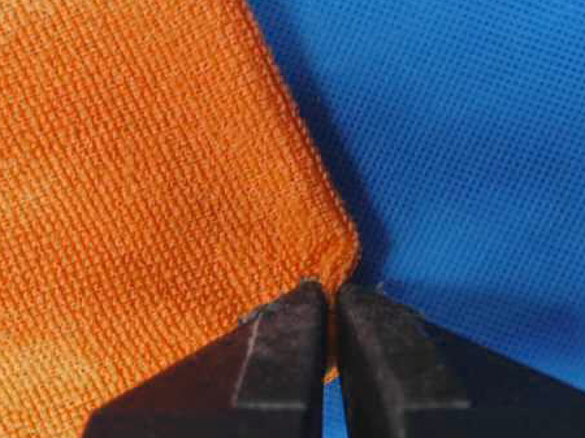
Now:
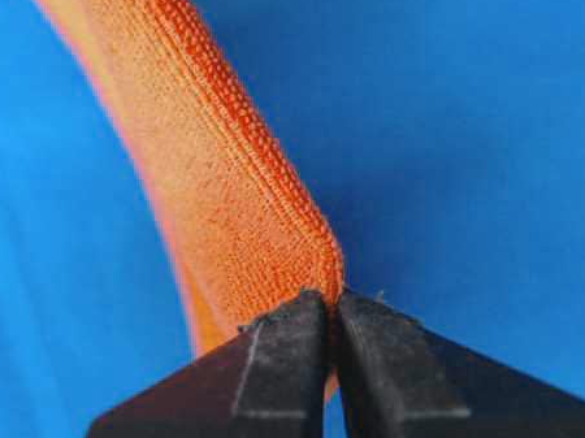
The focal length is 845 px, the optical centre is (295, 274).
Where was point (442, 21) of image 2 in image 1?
out of view
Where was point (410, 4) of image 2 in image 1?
out of view
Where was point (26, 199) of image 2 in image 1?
out of view
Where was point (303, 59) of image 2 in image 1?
out of view
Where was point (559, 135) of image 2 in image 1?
out of view
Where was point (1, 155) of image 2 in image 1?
out of view
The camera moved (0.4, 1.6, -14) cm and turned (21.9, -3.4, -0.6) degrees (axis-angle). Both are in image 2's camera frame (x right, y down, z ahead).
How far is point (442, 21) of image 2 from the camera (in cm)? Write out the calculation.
In image 1: out of view, so can't triangulate
Estimated depth: about 33.7 cm
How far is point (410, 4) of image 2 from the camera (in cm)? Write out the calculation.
In image 1: out of view, so can't triangulate
Estimated depth: about 34.1 cm
